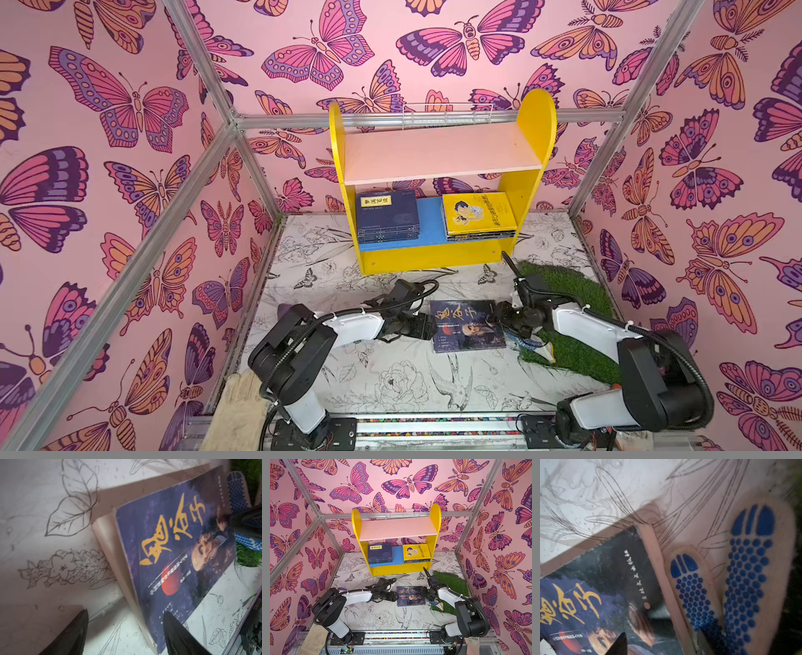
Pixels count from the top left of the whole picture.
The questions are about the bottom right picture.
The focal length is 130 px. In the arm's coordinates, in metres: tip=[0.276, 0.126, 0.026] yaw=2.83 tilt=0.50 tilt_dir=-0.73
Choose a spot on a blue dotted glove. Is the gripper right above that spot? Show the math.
Blue dotted glove: at (746, 578)
Spot straight below the gripper: (662, 637)
Offset right in the image ≈ 0.046 m
Offset up in the image ≈ 0.053 m
Image right, in the arm's axes = (cos(yaw), sin(yaw)) = (cos(2.83), sin(2.83)) = (-0.952, 0.307)
Image up, in the arm's axes = (-sin(yaw), cos(yaw)) = (-0.307, -0.952)
Move = offset right × image right + offset up × image up = 0.046 × (-0.952, 0.307) + 0.053 × (-0.307, -0.952) = (-0.060, -0.036) m
New position = tip + move = (0.276, 0.126) + (-0.060, -0.036) = (0.216, 0.090) m
Length of the move = √((-0.060)² + (-0.036)²) = 0.070 m
Lined up (within 0.02 m)? 0.070 ≥ 0.02, so no
